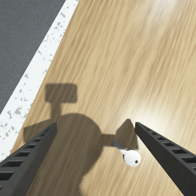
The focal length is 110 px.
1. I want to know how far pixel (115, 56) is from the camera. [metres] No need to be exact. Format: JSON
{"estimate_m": 0.17}
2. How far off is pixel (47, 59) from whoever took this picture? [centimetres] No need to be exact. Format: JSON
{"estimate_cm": 18}
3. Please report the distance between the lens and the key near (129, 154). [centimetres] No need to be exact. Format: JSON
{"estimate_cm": 15}
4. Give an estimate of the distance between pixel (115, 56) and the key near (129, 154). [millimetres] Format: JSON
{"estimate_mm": 141}
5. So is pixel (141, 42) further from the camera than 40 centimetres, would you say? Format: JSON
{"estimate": false}
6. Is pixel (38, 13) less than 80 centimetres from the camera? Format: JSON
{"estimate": false}
